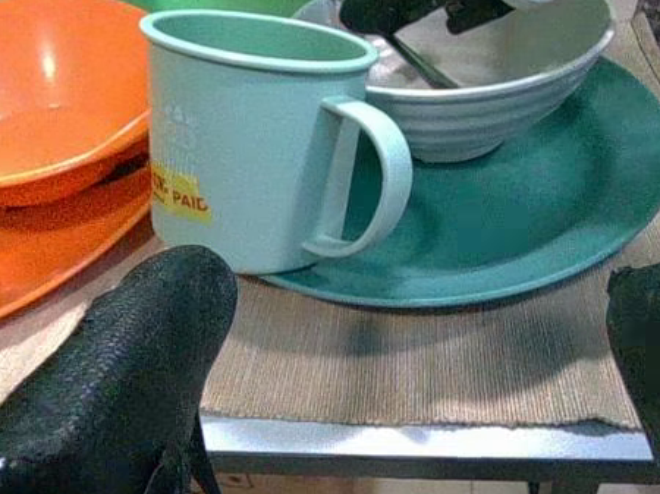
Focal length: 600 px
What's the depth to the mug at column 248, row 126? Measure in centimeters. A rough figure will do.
19 cm
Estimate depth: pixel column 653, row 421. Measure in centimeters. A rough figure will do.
8 cm
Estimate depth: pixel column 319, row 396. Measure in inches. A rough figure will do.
9 in
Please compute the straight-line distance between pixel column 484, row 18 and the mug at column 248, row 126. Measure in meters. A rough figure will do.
0.12 m
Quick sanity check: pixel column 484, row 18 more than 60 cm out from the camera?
no
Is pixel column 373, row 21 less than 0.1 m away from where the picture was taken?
no
